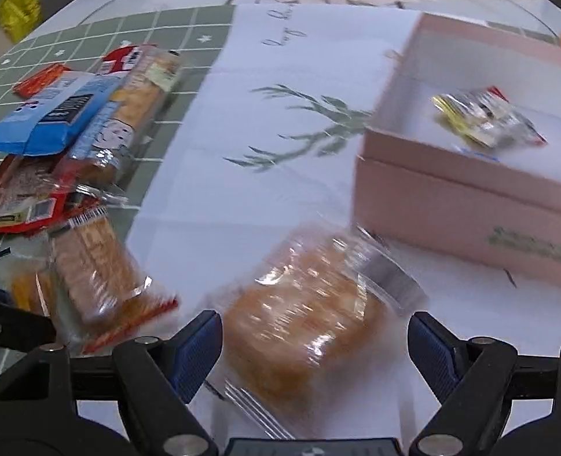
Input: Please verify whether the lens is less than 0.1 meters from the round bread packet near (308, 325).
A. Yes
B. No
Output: B
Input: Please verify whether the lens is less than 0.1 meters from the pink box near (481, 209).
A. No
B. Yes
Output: A
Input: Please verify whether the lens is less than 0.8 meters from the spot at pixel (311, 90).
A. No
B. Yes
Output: B
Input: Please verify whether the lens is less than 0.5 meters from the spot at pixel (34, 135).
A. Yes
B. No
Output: A
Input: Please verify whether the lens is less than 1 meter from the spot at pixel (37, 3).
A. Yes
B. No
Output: B
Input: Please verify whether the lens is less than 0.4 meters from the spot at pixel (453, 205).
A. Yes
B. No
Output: A
